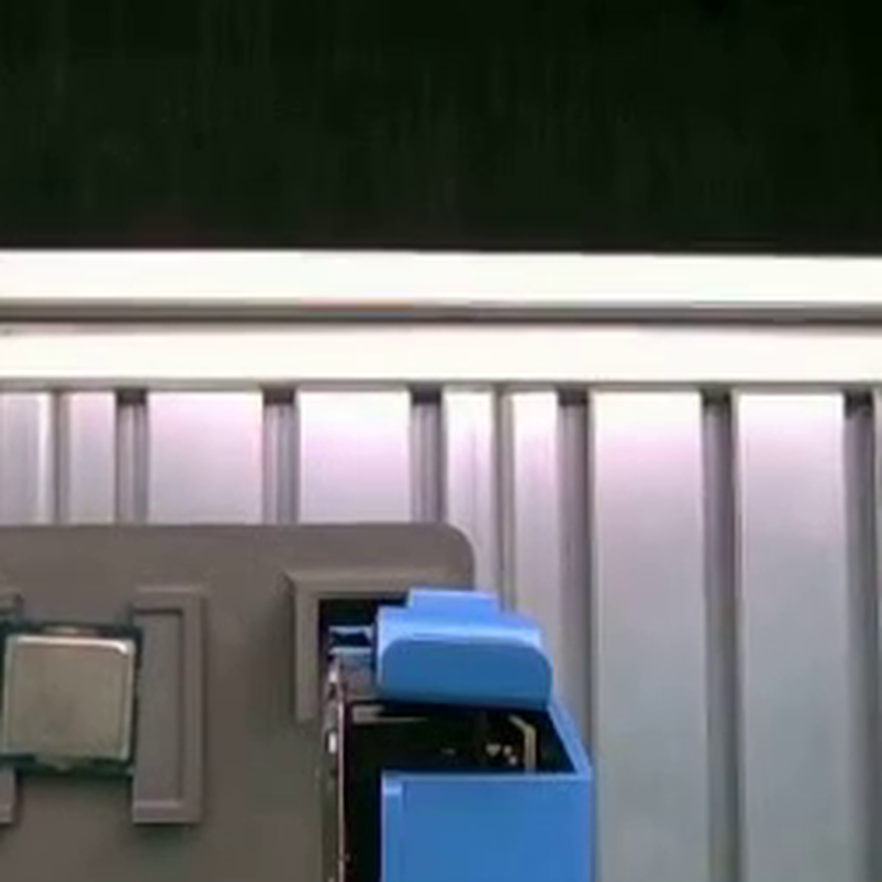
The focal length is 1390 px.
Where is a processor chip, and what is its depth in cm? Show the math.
Position in the image: (64, 715)
Opposite edges: (62, 771), (68, 628)
Size in the image = sqrt((68 - 62)**2 + (771 - 628)**2) = 143 px
True size ~ 3.6 cm
Distance = focal length * true size / size in the image = 1390 * 3.6 / 143 = 35.0 cm
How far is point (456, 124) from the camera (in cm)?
118.7
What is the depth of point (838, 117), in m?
1.21
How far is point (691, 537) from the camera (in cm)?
37.4
